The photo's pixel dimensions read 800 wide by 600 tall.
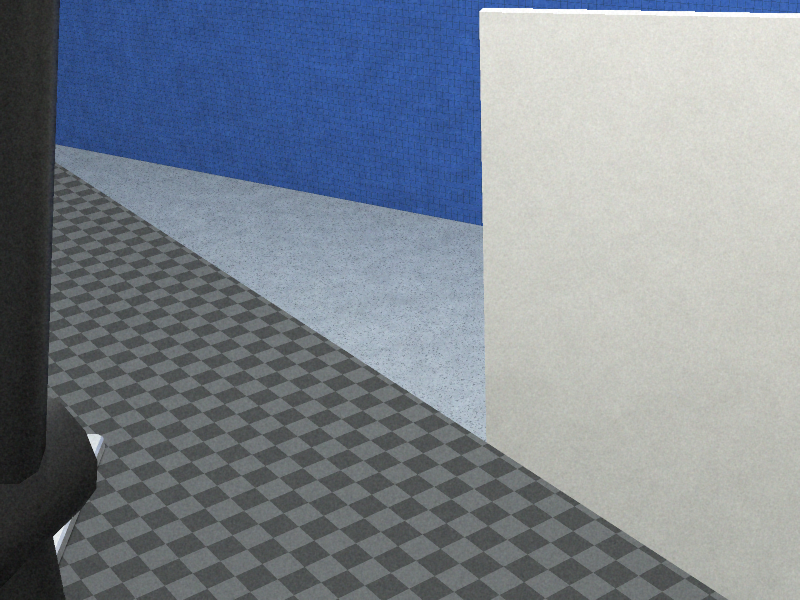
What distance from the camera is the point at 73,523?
0.90 m

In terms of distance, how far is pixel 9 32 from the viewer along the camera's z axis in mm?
471

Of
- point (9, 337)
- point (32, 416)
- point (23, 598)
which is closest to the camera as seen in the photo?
point (9, 337)

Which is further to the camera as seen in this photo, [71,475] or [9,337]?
[71,475]

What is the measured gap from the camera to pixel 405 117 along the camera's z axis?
362.4 centimetres

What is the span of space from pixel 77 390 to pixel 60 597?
47.2cm

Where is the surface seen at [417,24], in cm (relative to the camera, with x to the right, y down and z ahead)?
(4.9, -77.6, 347.7)

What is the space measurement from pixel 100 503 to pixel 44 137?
1.590ft

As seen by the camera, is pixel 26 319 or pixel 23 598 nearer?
pixel 26 319

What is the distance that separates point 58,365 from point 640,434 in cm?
61.6

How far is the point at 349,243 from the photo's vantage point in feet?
11.64

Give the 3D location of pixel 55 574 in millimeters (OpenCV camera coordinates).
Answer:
(-177, 141, 633)

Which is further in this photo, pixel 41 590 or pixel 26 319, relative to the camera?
pixel 41 590

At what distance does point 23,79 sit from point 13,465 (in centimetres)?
19.2

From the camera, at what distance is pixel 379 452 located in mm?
980

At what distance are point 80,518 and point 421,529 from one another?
0.835ft

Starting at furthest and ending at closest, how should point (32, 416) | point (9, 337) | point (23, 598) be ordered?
point (23, 598) > point (32, 416) > point (9, 337)

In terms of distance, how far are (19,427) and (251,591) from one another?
305 mm

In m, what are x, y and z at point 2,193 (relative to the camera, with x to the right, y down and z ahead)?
(-0.162, -0.043, 0.503)

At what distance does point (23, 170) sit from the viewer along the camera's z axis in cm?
50.4

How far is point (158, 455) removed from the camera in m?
0.99

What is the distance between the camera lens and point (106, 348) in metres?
1.17

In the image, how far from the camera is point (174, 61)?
4038 mm
